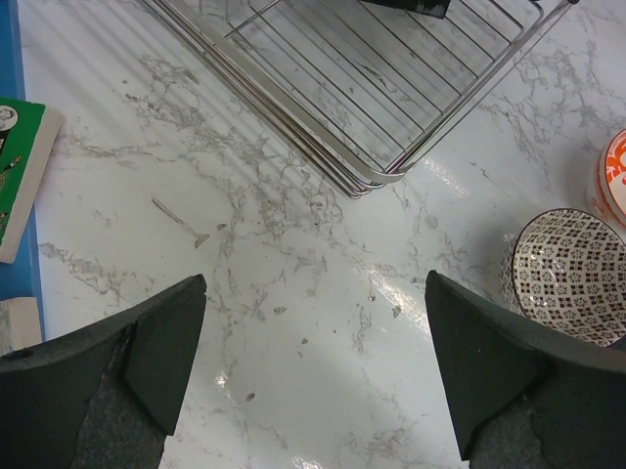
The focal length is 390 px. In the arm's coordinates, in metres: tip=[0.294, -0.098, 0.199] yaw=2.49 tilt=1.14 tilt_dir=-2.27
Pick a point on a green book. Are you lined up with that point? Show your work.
Green book: pixel (29, 124)
Going straight down, the gripper lands at: (298, 313)
Offset right in the image ≈ -0.218 m
Offset up in the image ≈ 0.146 m
Image right, in the arm's axes = (cos(yaw), sin(yaw)) = (cos(2.49), sin(2.49)) = (-0.795, 0.606)
Image up, in the arm's axes = (-sin(yaw), cos(yaw)) = (-0.606, -0.795)
Move = offset right * image right + offset up * image up = -0.218 * (-0.795, 0.606) + 0.146 * (-0.606, -0.795) = (0.085, -0.248) m
New position = tip + move = (0.294, -0.098) + (0.085, -0.248) = (0.379, -0.346) m
Length of the move = sqrt(0.085^2 + (-0.248)^2) = 0.262 m
Lined up (within 0.02 m)? 0.262 >= 0.02, so no
